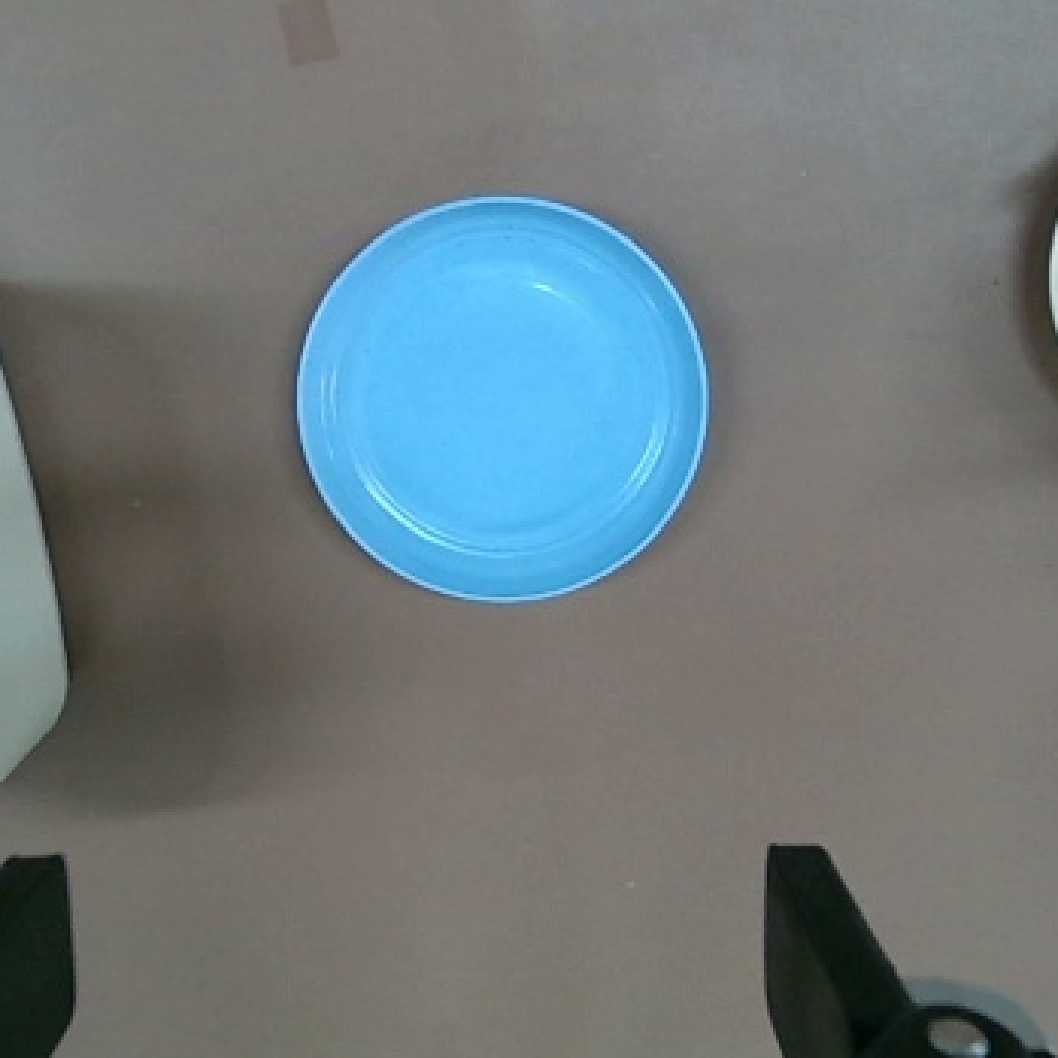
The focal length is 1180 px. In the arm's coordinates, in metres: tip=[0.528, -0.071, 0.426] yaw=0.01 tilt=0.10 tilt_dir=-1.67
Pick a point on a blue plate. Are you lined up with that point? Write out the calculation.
Blue plate: pixel (501, 389)
Going straight down, the gripper lands at: (488, 397)
Gap right in the image ≈ 0.006 m
Gap up in the image ≈ 0.004 m
Image right, in the arm's axes = (cos(yaw), sin(yaw)) = (cos(0.01), sin(0.01)) = (1.000, 0.010)
Image up, in the arm's axes = (-sin(yaw), cos(yaw)) = (-0.010, 1.000)
Move = gap right × image right + gap up × image up = 0.006 × (1.000, 0.010) + 0.004 × (-0.010, 1.000) = (0.006, 0.004) m
New position = tip + move = (0.528, -0.071) + (0.006, 0.004) = (0.534, -0.067) m
Length of the move = √(0.006² + 0.004²) = 0.007 m
Lined up (within 0.02 m)? 0.007 < 0.02, so yes
